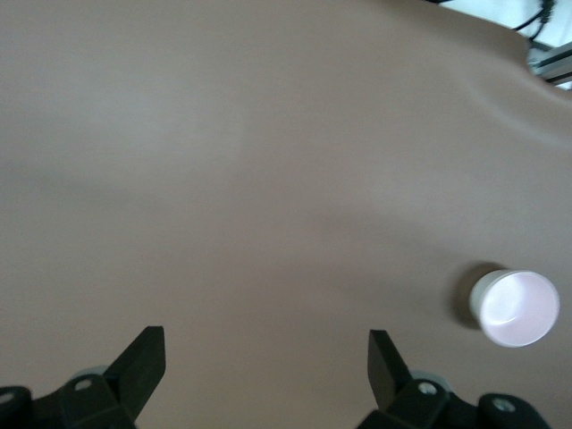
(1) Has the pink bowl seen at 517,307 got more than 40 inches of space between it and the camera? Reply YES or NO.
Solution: NO
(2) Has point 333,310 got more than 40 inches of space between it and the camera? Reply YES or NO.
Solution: NO
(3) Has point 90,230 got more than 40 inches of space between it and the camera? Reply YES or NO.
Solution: NO
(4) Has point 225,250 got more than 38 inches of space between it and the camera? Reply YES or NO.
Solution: NO
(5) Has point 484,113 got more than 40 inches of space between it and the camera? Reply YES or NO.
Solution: NO
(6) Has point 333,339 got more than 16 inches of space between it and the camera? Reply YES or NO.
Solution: YES
